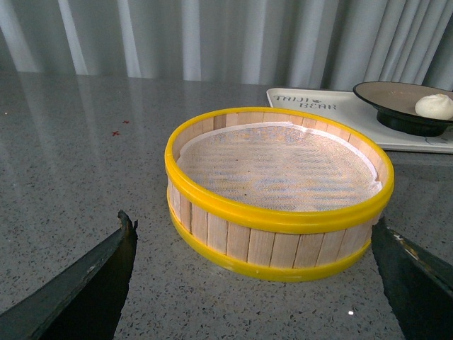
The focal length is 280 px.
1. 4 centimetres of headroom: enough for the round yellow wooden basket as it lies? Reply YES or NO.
NO.
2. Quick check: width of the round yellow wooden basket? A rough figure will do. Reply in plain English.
Looks like 18 centimetres.
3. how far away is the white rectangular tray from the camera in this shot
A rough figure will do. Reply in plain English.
The white rectangular tray sits about 61 centimetres away.
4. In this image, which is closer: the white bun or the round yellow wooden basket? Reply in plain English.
The round yellow wooden basket is nearer the lens.
